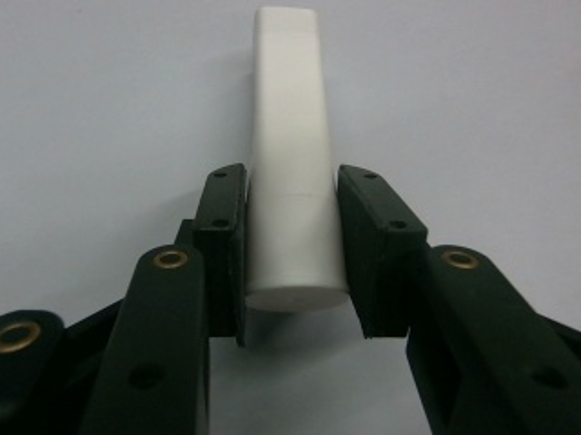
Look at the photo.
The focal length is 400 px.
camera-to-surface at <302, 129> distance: 96 millimetres.
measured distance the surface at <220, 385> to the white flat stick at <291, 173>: 56 millimetres.
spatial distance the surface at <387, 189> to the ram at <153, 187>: No ram in view.
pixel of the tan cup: No tan cup in view.
